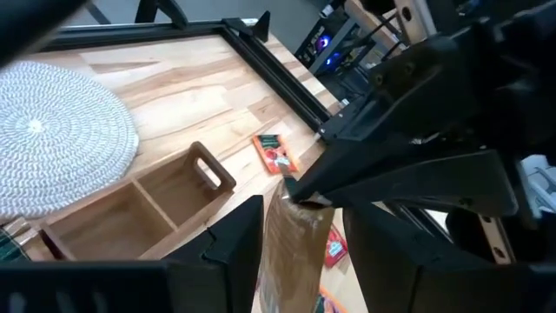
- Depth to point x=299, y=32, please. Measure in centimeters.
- It's roughly 275.6 centimeters from the lens.
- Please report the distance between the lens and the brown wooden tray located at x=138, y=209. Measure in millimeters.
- Depth: 291 millimeters.
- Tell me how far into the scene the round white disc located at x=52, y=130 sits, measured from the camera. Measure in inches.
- Maybe 11.7 inches.
